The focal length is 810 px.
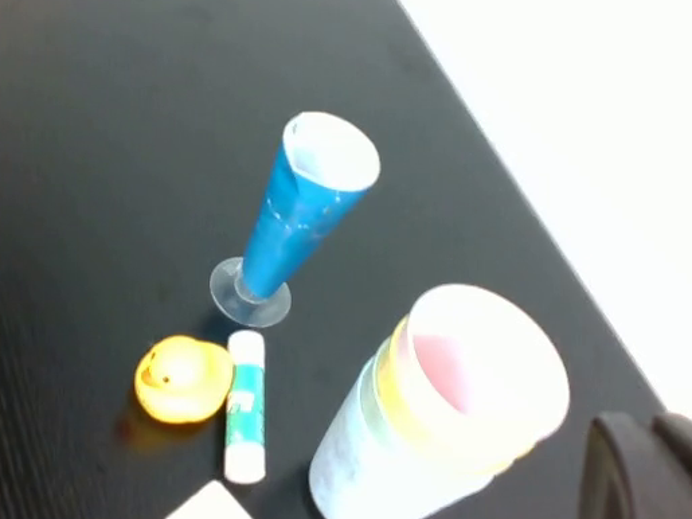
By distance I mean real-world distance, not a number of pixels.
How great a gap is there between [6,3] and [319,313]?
0.315 m

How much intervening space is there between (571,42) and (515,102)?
0.248 feet

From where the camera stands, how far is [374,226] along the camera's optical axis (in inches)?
23.04

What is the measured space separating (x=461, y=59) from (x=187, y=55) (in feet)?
1.012

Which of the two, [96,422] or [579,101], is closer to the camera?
[96,422]

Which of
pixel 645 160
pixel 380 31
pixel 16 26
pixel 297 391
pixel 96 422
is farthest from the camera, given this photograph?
pixel 380 31

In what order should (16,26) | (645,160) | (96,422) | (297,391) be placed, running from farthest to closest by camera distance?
(645,160) → (16,26) → (297,391) → (96,422)

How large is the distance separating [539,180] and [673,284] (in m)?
0.155

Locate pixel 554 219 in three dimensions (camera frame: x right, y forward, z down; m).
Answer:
(0.183, 0.723, -0.035)

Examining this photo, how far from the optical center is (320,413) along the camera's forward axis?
463 millimetres

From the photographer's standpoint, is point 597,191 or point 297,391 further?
point 597,191

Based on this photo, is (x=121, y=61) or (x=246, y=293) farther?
(x=121, y=61)

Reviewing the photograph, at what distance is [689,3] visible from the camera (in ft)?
2.043

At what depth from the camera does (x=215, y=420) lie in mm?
432

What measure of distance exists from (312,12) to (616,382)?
16.10 inches

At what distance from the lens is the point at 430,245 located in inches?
23.61

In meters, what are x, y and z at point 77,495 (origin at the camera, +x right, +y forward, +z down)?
(-0.123, 0.370, 0.108)

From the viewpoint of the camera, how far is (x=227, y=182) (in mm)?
545

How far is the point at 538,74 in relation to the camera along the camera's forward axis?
0.737m

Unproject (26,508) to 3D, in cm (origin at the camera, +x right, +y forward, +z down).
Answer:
(-14.3, 36.1, 11.1)

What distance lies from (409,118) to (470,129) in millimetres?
65

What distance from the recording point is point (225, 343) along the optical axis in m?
0.465

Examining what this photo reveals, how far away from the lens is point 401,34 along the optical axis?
2.563 ft
